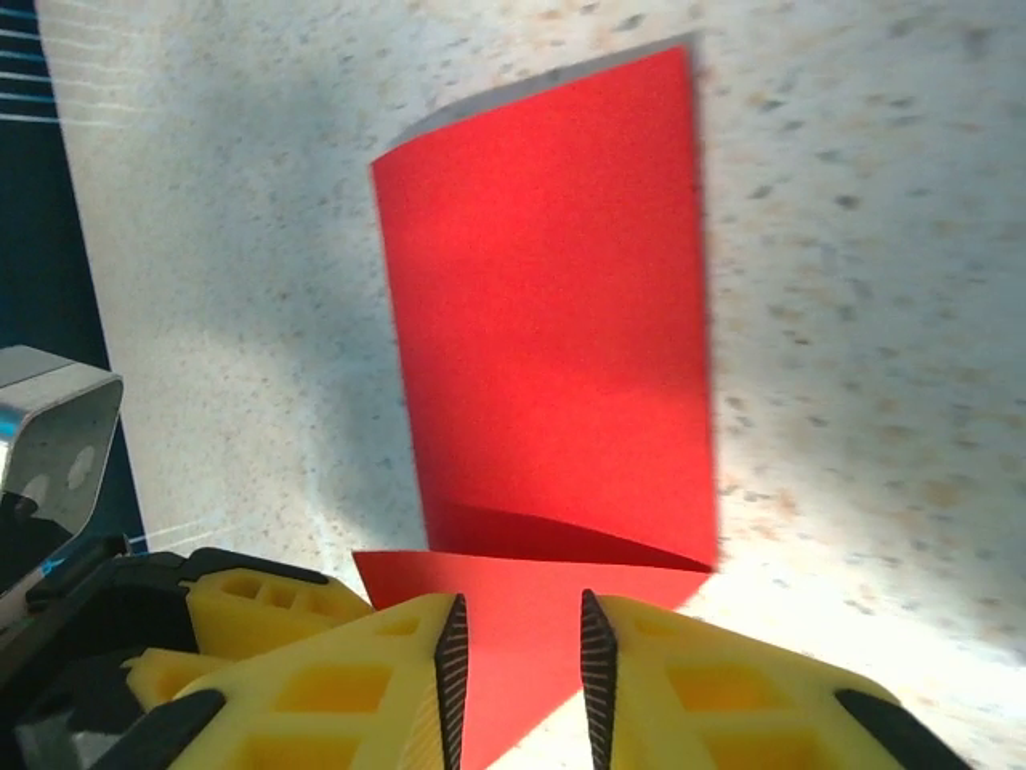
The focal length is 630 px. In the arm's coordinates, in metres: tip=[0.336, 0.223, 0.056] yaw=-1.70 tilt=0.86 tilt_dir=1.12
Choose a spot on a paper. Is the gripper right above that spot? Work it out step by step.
Paper: pixel (542, 217)
Spot straight below the gripper: (700, 530)
Offset right in the picture ~ -0.041 m
Offset up in the picture ~ 0.061 m
Picture right, in the arm's axes = (cos(yaw), sin(yaw)) = (cos(-1.70), sin(-1.70)) = (-0.129, -0.992)
Picture up, in the arm's axes = (-sin(yaw), cos(yaw)) = (0.992, -0.129)
Move = offset right * picture right + offset up * picture up = -0.041 * (-0.129, -0.992) + 0.061 * (0.992, -0.129) = (0.066, 0.033) m
Target = tip + move = (0.336, 0.223) + (0.066, 0.033) = (0.402, 0.256) m
Length of the move = sqrt(0.066**2 + 0.033**2) = 0.074 m
Lined up (within 0.02 m)? 0.074 >= 0.02, so no
